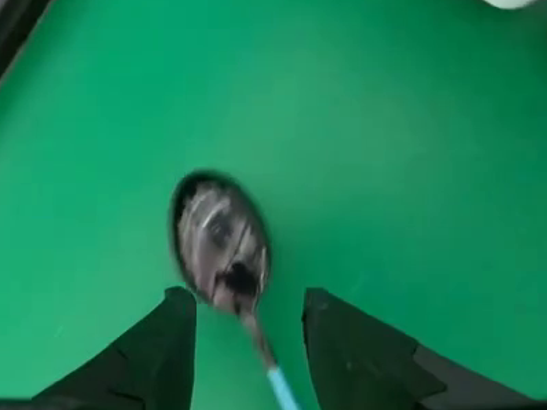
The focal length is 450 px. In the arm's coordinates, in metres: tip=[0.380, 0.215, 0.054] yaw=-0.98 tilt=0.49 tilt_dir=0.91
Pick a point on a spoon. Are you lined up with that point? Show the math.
Spoon: at (234, 289)
Going straight down, the gripper lands at: (263, 306)
Error right in the picture ≈ -0.010 m
Error up in the picture ≈ 0.007 m
Picture right, in the arm's axes = (cos(yaw), sin(yaw)) = (cos(-0.98), sin(-0.98)) = (0.557, -0.830)
Picture up, in the arm's axes = (-sin(yaw), cos(yaw)) = (0.830, 0.557)
Move = error right × picture right + error up × picture up = -0.010 × (0.557, -0.830) + 0.007 × (0.830, 0.557) = (0.000, 0.012) m
Goal = tip + move = (0.380, 0.215) + (0.000, 0.012) = (0.380, 0.227) m
Distance to move = √(0.000² + 0.012²) = 0.012 m
Lined up (within 0.02 m)? 0.012 < 0.02, so yes
